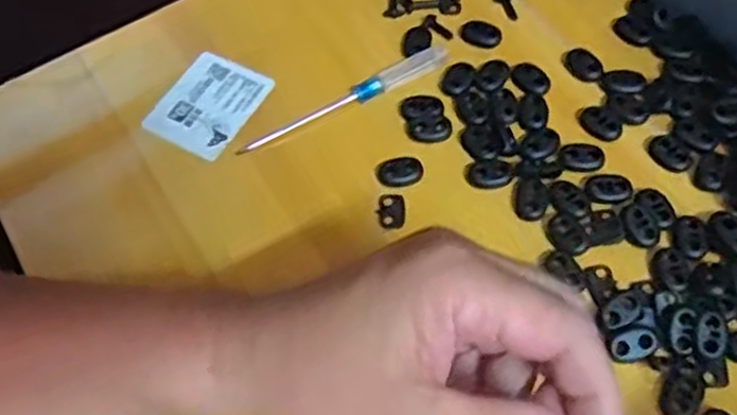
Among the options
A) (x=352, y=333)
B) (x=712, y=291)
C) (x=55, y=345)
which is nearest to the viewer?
(x=352, y=333)

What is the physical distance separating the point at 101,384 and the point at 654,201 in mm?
257

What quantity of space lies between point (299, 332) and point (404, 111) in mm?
188

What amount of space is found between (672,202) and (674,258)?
32mm

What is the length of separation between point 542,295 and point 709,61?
0.235 m

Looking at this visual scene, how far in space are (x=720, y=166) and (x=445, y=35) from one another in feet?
0.521

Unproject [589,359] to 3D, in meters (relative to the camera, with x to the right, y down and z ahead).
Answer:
(0.069, 0.048, 0.255)

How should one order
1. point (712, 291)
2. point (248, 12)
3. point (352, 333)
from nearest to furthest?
point (352, 333) → point (712, 291) → point (248, 12)

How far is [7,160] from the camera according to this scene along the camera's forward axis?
1.871 feet

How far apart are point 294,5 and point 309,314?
0.354m

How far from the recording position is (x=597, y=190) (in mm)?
385

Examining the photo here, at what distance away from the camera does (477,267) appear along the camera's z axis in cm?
25.1

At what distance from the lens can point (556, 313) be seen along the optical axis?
0.252 m

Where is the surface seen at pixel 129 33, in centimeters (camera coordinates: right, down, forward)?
(-16.0, -11.7, 53.9)

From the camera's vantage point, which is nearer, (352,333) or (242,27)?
(352,333)

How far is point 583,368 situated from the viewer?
0.255 metres

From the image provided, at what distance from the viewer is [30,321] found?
0.935 feet

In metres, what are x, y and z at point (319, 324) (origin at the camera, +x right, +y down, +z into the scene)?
(-0.015, 0.037, 0.254)

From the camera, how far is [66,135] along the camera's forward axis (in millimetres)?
579

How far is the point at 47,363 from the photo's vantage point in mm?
277

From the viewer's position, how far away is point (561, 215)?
381 mm

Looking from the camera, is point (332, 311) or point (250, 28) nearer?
point (332, 311)

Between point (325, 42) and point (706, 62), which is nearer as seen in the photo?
point (706, 62)
